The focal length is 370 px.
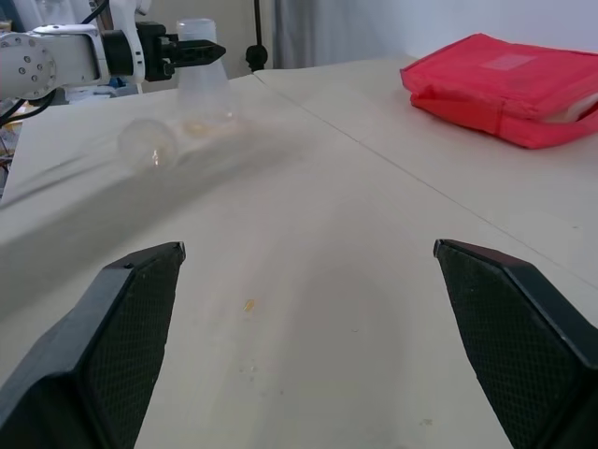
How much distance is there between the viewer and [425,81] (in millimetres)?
544

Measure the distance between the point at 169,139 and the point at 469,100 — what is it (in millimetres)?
409

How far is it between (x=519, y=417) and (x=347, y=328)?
0.17 metres

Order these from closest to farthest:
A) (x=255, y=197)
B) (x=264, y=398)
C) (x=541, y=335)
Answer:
(x=541, y=335) → (x=264, y=398) → (x=255, y=197)

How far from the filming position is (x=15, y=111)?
346mm

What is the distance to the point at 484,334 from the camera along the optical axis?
0.08 metres

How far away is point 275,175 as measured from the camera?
42.0 cm

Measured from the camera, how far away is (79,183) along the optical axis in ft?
1.38

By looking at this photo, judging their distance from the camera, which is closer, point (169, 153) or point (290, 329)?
point (290, 329)

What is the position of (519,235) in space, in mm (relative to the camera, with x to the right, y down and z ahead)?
(199, 9, 316)

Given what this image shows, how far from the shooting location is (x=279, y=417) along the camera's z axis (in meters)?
0.19

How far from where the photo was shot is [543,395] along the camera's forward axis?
0.202ft

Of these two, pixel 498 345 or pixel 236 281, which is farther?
pixel 236 281

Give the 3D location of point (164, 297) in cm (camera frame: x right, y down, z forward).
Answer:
(-3.0, 1.8, 8.8)

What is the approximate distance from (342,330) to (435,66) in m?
0.50

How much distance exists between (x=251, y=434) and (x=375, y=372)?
0.07 metres

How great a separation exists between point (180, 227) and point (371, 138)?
28.9 cm

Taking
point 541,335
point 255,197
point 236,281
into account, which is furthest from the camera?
point 255,197

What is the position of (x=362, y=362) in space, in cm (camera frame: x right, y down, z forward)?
(4.2, 8.2, 21.7)

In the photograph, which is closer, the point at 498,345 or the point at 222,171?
the point at 498,345

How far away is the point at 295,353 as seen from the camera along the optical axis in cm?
22.6

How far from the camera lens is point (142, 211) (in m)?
0.37

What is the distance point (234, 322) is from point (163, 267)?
168mm
